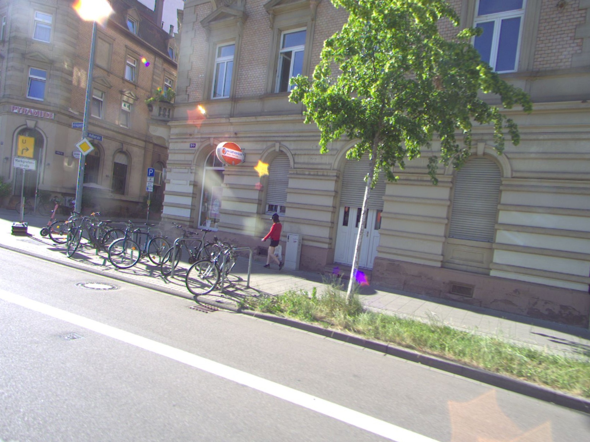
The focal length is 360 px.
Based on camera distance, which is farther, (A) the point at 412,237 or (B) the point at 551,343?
(A) the point at 412,237

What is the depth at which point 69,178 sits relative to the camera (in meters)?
24.4

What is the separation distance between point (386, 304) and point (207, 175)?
914cm

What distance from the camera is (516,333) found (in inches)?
259

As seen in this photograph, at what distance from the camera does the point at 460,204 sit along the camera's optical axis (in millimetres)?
9229

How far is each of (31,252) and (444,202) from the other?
34.0 ft

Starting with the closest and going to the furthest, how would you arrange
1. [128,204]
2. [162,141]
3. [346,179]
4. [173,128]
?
[346,179] < [173,128] < [162,141] < [128,204]

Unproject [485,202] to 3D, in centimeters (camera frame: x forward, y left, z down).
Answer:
(892, -467, -44)

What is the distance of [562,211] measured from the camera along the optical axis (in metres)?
7.78

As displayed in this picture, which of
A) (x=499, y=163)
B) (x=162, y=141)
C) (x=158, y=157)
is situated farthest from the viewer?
(x=158, y=157)

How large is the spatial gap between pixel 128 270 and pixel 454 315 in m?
7.23

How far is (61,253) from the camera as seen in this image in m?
9.40

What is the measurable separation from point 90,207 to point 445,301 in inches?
946

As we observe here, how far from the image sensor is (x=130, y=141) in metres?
28.6

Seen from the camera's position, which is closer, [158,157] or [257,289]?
[257,289]

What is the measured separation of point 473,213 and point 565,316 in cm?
287

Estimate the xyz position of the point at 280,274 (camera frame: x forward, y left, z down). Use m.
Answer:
(9.90, 0.40, 1.41)

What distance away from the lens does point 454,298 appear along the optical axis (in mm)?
8680

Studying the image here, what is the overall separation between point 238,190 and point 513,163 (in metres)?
8.14

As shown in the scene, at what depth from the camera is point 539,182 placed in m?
8.04

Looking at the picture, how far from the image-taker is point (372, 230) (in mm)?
10518

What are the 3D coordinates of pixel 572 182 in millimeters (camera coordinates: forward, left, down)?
(7728, -5885, -783)

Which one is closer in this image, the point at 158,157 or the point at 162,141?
the point at 162,141
